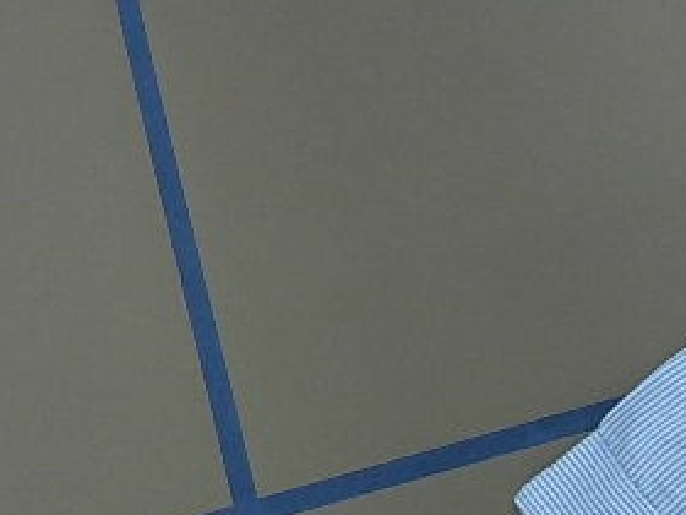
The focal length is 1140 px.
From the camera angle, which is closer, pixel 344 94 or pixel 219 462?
pixel 219 462

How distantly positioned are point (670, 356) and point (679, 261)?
1.60 inches

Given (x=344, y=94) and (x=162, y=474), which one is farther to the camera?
(x=344, y=94)

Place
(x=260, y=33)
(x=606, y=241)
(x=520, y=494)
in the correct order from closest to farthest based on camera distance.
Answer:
(x=520, y=494), (x=606, y=241), (x=260, y=33)

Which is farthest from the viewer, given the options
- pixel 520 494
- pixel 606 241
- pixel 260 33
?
pixel 260 33

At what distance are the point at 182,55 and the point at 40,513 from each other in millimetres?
204

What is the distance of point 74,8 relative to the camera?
52.3cm

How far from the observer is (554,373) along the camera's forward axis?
45.6 centimetres

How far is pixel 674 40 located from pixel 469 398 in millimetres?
180

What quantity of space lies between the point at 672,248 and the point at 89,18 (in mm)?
274

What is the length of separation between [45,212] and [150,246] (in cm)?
4.9

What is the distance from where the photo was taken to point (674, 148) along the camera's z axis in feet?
1.563

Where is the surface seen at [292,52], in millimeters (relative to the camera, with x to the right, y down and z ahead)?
(-22, -89, 506)

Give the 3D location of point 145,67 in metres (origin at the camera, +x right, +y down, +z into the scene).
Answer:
(-0.086, -0.083, 0.512)

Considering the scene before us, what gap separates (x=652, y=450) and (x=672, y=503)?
0.88 inches

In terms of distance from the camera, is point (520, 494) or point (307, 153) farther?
point (307, 153)

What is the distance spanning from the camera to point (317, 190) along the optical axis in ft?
1.600

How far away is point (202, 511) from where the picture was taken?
0.455 meters

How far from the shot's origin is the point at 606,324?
1.507ft

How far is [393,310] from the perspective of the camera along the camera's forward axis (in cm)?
47.0

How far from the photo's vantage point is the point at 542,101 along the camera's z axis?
0.488 meters

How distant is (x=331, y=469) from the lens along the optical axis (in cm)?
45.5

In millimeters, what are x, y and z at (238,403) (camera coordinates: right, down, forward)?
(-42, 59, 466)
